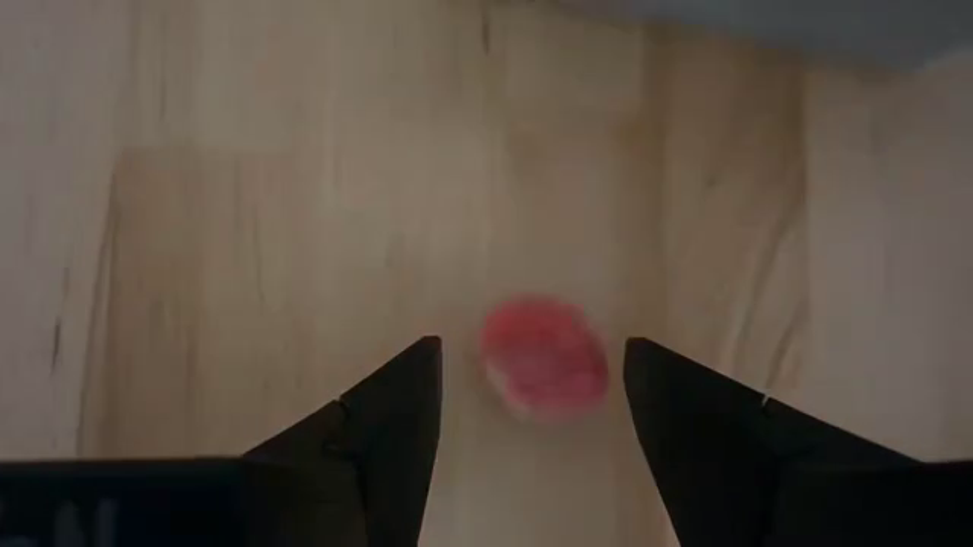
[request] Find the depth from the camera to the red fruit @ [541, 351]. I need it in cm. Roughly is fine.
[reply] It's about 13 centimeters away.
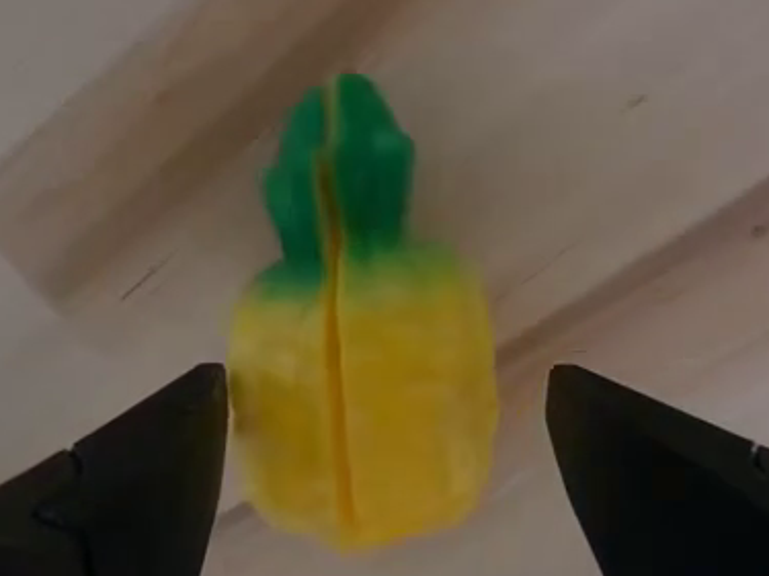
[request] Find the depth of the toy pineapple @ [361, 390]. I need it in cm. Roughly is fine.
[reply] It's about 10 centimeters away.
